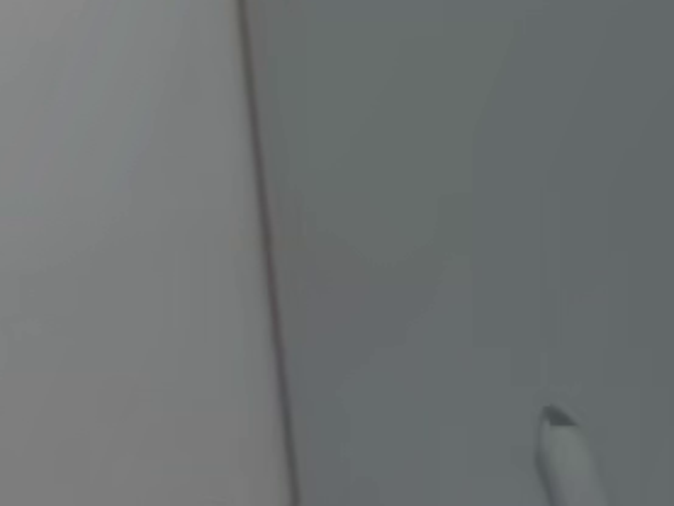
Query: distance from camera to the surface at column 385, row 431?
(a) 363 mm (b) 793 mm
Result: (b)
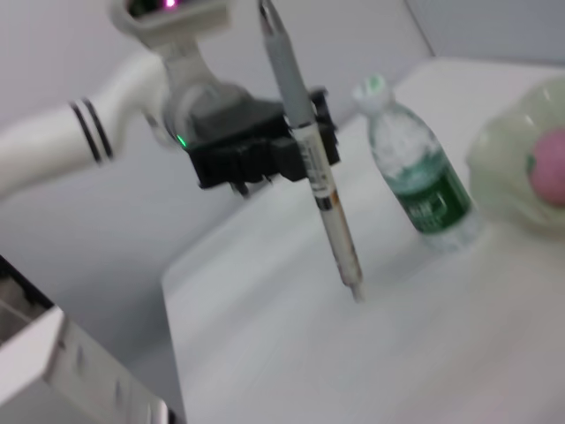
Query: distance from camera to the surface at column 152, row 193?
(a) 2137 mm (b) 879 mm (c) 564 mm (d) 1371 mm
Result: (b)
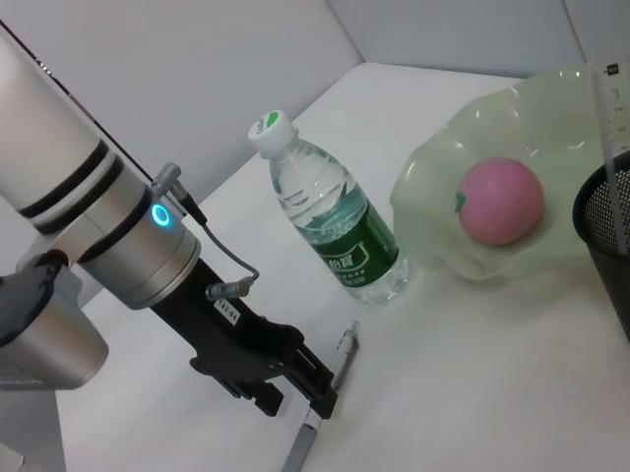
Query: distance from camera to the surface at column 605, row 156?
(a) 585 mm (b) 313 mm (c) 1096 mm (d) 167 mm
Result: (b)
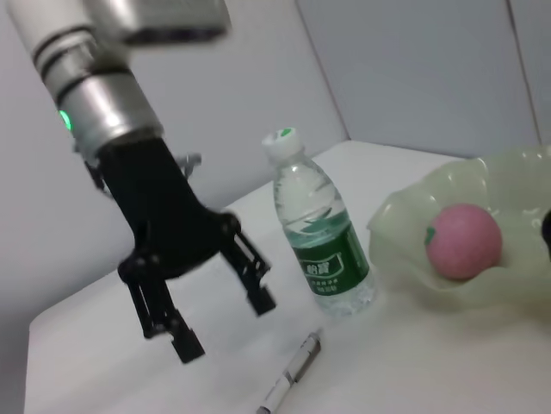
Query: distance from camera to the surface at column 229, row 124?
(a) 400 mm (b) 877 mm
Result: (b)
